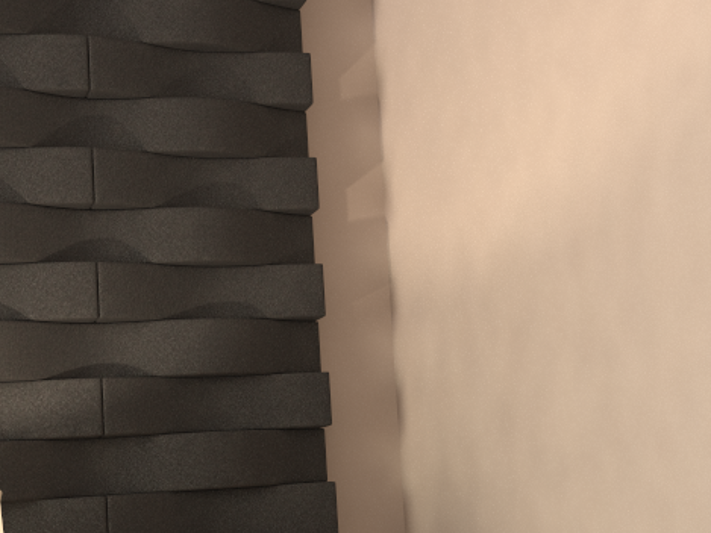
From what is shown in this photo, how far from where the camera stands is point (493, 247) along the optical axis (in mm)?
2125

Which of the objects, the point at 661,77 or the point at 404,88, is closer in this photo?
the point at 661,77

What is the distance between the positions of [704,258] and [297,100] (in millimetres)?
1141

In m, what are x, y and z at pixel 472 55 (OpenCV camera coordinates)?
(0.19, -0.35, 2.21)

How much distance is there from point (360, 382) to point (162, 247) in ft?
1.48

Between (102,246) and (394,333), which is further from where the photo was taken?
(394,333)

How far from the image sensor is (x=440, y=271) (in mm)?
2345

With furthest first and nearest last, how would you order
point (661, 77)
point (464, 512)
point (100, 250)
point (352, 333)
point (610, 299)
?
point (352, 333) > point (100, 250) > point (464, 512) > point (610, 299) > point (661, 77)

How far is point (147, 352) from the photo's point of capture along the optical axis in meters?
2.36

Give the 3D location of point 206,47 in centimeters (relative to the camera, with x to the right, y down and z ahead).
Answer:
(-26, -39, 250)

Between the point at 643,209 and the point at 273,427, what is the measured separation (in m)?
0.96

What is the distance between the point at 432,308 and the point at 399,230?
23 centimetres

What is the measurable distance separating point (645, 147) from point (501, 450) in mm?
626

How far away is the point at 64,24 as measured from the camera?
2441 millimetres

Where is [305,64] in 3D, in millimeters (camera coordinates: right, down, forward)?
(-88, -374, 2532)

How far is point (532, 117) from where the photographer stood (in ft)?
6.53

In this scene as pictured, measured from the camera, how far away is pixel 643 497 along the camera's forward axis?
167 centimetres

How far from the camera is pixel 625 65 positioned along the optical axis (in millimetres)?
1724

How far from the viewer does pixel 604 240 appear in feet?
5.82

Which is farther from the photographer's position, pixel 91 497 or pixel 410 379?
pixel 410 379

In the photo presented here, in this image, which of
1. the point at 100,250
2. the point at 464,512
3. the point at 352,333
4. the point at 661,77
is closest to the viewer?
the point at 661,77

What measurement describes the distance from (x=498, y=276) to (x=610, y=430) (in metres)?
0.43

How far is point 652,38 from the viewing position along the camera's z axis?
1.66 metres
